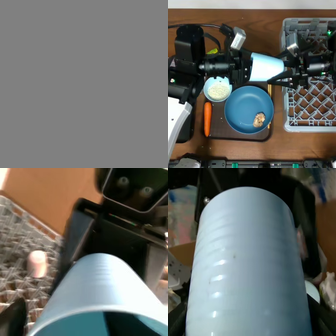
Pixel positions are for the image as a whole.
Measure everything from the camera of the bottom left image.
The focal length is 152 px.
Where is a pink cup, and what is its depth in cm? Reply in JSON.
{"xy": [37, 263], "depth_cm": 51.5}
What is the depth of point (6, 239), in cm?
62.2
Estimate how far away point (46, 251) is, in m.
0.724
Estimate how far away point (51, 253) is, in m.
0.731
